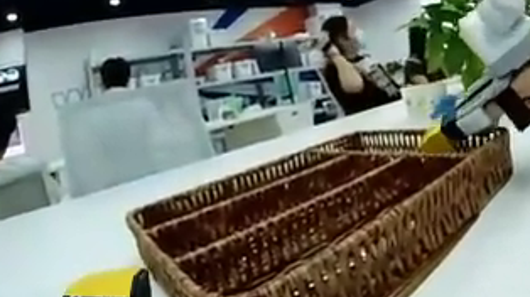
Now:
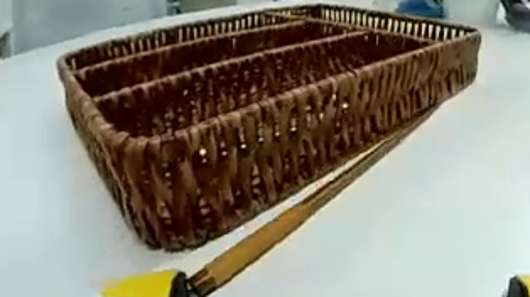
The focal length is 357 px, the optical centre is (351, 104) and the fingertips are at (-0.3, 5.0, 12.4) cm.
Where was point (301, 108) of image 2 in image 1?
[356, 252]
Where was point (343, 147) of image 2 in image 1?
[399, 273]
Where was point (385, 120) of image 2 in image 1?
[433, 240]
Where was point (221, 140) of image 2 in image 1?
[295, 290]
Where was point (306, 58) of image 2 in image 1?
[354, 194]
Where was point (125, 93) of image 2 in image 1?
[201, 252]
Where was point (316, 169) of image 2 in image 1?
out of view
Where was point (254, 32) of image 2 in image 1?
[303, 175]
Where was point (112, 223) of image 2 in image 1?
out of view
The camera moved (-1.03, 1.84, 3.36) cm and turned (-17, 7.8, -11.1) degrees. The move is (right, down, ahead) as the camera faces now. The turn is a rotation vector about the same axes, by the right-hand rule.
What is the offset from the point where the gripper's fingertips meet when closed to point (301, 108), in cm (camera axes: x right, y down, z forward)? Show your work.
In image 1: (356, 252)
Lens distortion: too large to triangulate
Depth by eye ≈ 16.3 cm
Right of the camera = (x - centre x) * depth / focal length = (301 - 351) * 16.3 / 357 = -2.3 cm
Down from the camera = (y - centre y) * depth / focal length = (108 - 104) * 16.3 / 357 = 0.2 cm
Offset = (right, down, depth) - fingertips = (-2.3, 0.2, 16.3) - (-0.3, 5.0, 12.4) = (-2.0, -4.8, 3.9) cm
Between the fingers? no
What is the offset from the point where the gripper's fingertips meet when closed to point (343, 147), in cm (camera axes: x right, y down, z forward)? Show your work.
In image 1: (399, 273)
Lens distortion: too large to triangulate
Depth by eye ≈ 19.9 cm
Right of the camera = (x - centre x) * depth / focal length = (343 - 351) * 19.9 / 357 = -0.4 cm
Down from the camera = (y - centre y) * depth / focal length = (147 - 104) * 19.9 / 357 = 2.4 cm
Offset = (right, down, depth) - fingertips = (-0.4, 2.4, 19.9) - (-0.3, 5.0, 12.4) = (-0.1, -2.6, 7.5) cm
Between the fingers? no
